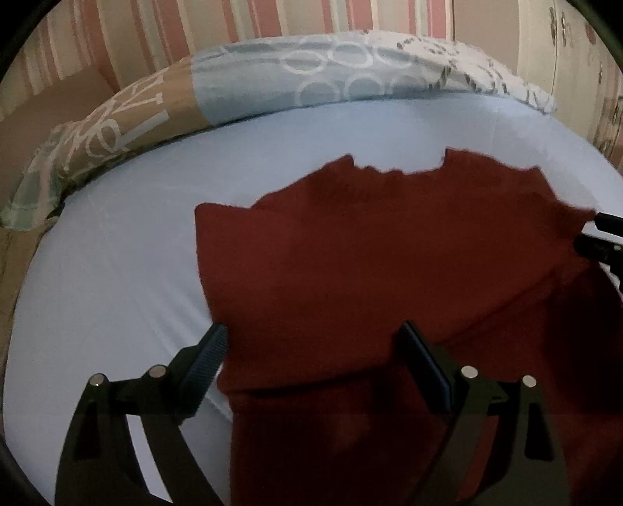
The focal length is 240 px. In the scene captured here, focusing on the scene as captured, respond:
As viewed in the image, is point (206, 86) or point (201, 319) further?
point (206, 86)

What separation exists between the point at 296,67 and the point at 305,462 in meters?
0.562

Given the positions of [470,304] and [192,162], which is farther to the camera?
[192,162]

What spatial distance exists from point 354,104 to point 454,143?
227 millimetres

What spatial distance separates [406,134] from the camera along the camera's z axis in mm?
308

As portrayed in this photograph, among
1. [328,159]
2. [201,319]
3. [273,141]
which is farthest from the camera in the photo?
[273,141]

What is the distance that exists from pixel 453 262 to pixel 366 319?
0.076 m

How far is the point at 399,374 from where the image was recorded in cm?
12.0

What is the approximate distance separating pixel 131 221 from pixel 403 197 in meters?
0.350

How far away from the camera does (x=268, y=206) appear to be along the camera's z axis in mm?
228

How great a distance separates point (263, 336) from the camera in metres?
0.125

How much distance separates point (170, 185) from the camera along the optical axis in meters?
0.310

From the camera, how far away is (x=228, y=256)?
6.26 inches

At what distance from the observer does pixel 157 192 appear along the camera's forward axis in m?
0.303

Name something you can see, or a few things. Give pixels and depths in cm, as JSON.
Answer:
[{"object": "pale blue bed sheet", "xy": [116, 272], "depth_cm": 21.3}, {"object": "dark red knitted garment", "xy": [389, 265], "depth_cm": 15.2}]

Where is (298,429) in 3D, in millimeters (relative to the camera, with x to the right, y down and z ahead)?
(-7, 93, 104)

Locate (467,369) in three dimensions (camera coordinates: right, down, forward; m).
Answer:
(0.057, 0.042, 0.067)

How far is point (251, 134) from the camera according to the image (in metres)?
0.370
